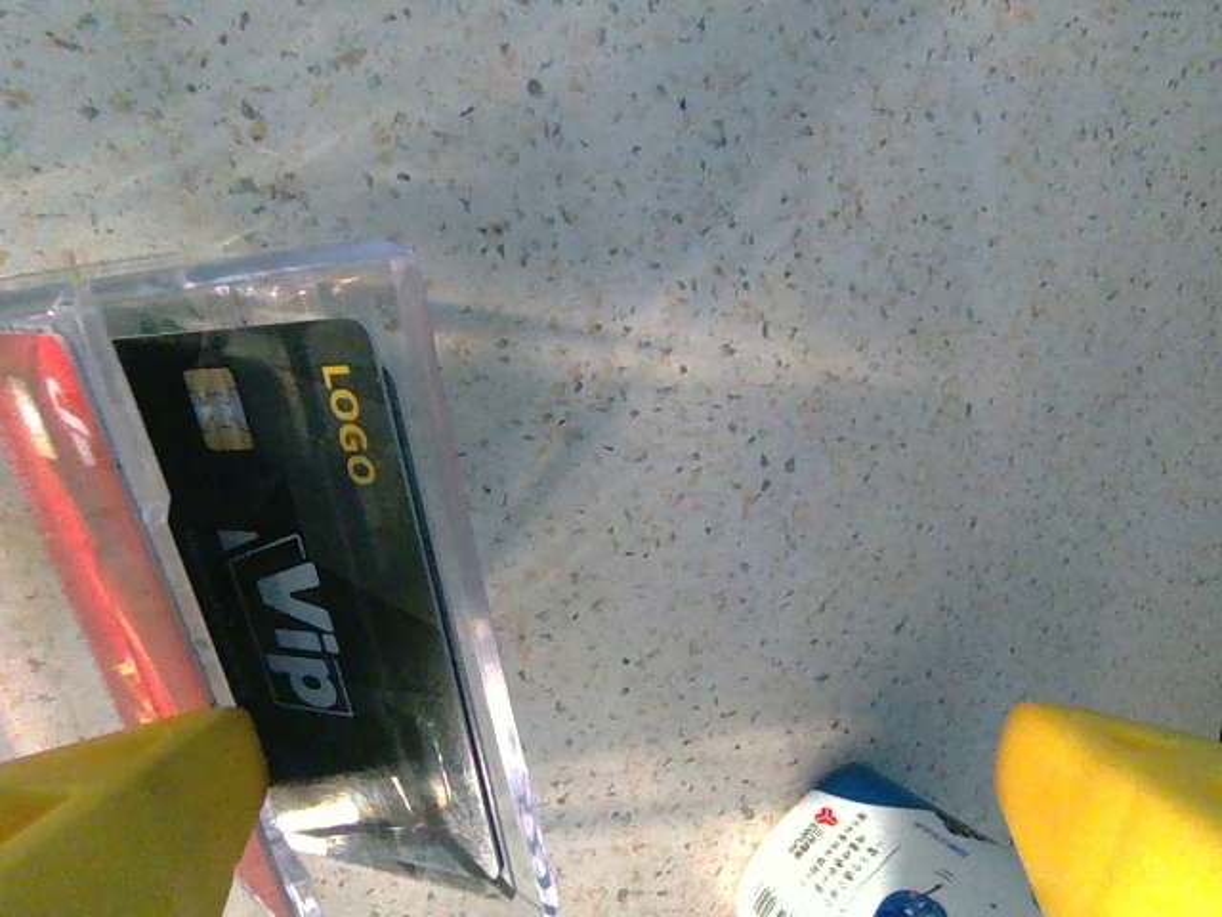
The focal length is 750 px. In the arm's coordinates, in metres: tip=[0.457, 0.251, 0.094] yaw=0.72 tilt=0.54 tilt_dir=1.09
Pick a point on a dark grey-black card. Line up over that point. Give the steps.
Dark grey-black card: pixel (287, 554)
Going straight down, the gripper lands at: (443, 546)
Error right in the picture ≈ -0.033 m
Error up in the picture ≈ 0.020 m
Picture right, in the arm's axes = (cos(yaw), sin(yaw)) = (cos(0.72), sin(0.72)) = (0.752, 0.659)
Picture up, in the arm's axes = (-sin(yaw), cos(yaw)) = (-0.659, 0.752)
Move = error right * picture right + error up * picture up = -0.033 * (0.752, 0.659) + 0.020 * (-0.659, 0.752) = (-0.038, -0.007) m
New position = tip + move = (0.457, 0.251) + (-0.038, -0.007) = (0.419, 0.244) m
Length of the move = sqrt((-0.038)^2 + (-0.007)^2) = 0.039 m
Lined up before moving (within 0.02 m)? 0.039 >= 0.02, so no
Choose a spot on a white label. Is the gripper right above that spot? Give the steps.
White label: pixel (898, 870)
Going straight down, the gripper lands at: (443, 546)
Error right in the picture ≈ 0.104 m
Error up in the picture ≈ -0.101 m
Picture right, in the arm's axes = (cos(yaw), sin(yaw)) = (cos(0.72), sin(0.72)) = (0.752, 0.659)
Picture up, in the arm's axes = (-sin(yaw), cos(yaw)) = (-0.659, 0.752)
Move = error right * picture right + error up * picture up = 0.104 * (0.752, 0.659) + (-0.101) * (-0.659, 0.752) = (0.145, -0.007) m
New position = tip + move = (0.457, 0.251) + (0.145, -0.007) = (0.602, 0.244) m
Length of the move = sqrt(0.145^2 + (-0.007)^2) = 0.145 m
Lined up (within 0.02 m)? 0.145 >= 0.02, so no
